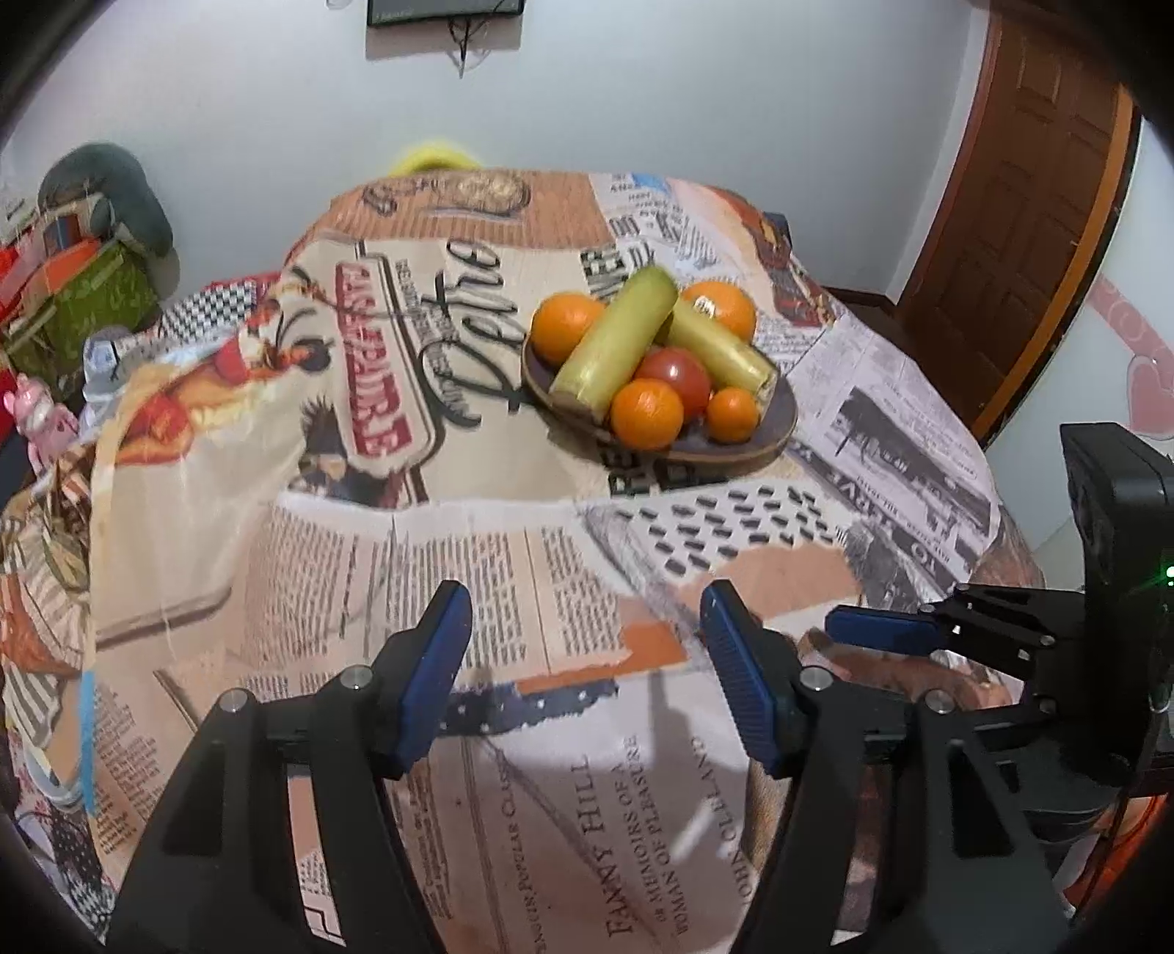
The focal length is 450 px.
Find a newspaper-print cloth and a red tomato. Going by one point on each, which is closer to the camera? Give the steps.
Newspaper-print cloth: at (287, 492), depth ≈ 20.3 cm
Red tomato: at (670, 365), depth ≈ 24.9 cm
Depths: 20.3 < 24.9
Closer to the camera: newspaper-print cloth
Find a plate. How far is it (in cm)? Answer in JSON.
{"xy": [776, 425], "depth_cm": 28.1}
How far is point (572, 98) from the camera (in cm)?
94.8
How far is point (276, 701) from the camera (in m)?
0.066
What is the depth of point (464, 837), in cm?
11.7
